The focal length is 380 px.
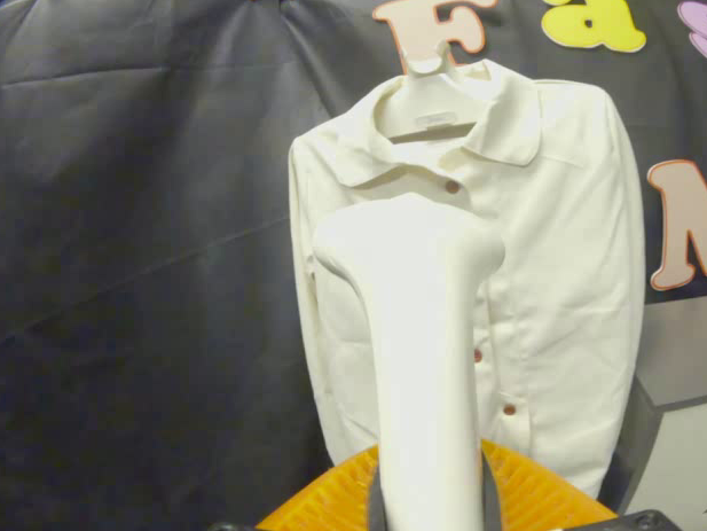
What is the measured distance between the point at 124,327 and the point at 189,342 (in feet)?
0.378

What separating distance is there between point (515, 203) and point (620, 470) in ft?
1.465

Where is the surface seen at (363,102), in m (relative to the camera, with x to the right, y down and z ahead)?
(0.003, -0.217, 0.401)

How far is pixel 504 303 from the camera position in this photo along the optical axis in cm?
36.7

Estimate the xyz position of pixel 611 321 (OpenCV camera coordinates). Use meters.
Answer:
(0.268, 0.066, 0.322)

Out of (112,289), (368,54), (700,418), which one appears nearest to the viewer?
(700,418)

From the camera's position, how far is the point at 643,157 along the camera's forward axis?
1.843ft

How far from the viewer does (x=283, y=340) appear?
2.191 feet

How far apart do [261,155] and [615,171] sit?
1.949ft

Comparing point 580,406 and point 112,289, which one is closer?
point 580,406

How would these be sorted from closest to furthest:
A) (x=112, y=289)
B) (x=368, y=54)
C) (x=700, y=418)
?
1. (x=700, y=418)
2. (x=112, y=289)
3. (x=368, y=54)

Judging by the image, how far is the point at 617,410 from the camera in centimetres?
32.2

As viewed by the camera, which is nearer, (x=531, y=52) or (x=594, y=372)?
(x=594, y=372)

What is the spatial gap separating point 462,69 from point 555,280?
0.292 metres

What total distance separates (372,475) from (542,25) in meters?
0.899

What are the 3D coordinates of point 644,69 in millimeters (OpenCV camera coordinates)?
(574, -508, 510)

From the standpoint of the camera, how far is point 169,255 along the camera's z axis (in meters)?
0.545

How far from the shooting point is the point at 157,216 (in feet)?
1.758

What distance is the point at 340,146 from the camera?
414mm

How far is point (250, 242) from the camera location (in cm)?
65.1

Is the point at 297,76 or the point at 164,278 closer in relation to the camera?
the point at 164,278

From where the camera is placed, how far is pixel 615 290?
1.045ft

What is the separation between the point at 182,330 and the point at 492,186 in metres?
0.498
